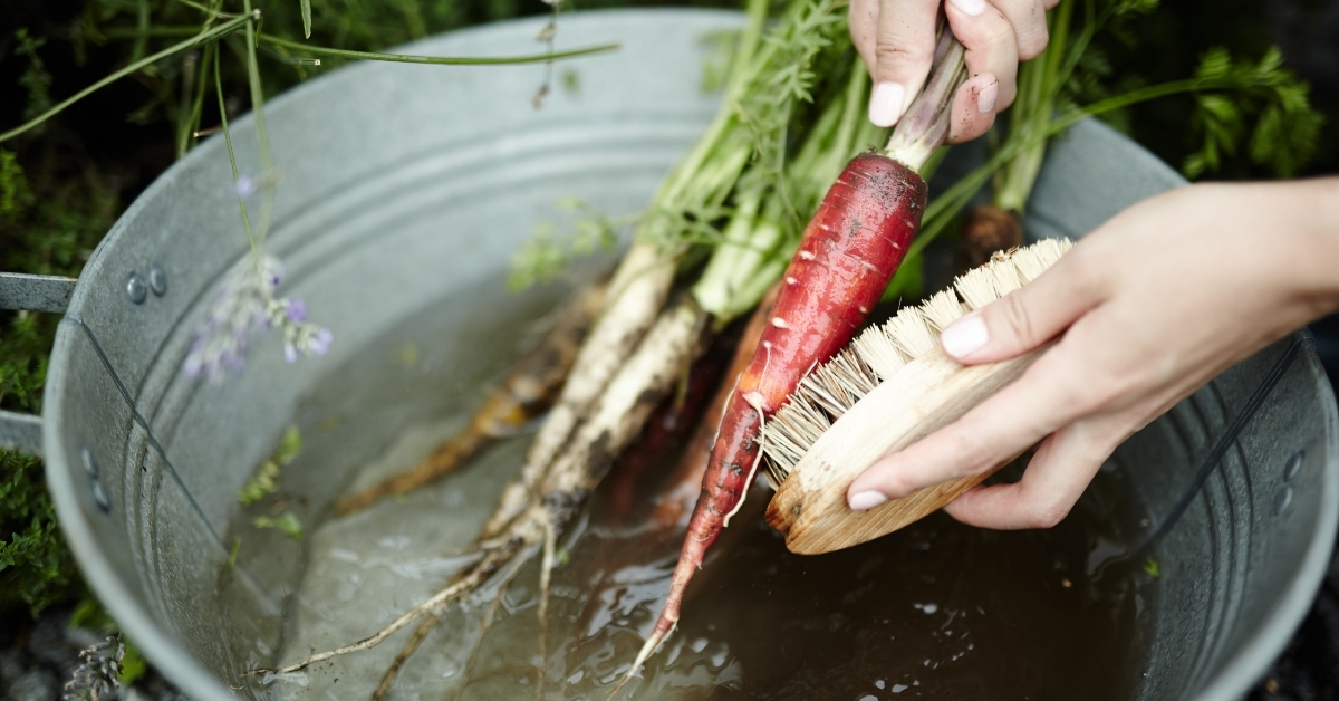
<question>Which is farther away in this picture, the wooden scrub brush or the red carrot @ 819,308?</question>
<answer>the red carrot</answer>
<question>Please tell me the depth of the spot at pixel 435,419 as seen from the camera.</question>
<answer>approx. 44.2 centimeters</answer>
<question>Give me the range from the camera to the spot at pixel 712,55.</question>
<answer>approx. 45.5 centimeters</answer>
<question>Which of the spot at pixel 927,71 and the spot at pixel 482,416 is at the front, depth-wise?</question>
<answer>the spot at pixel 927,71</answer>
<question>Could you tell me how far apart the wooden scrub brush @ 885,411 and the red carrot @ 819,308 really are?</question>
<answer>approx. 6.0 centimeters</answer>
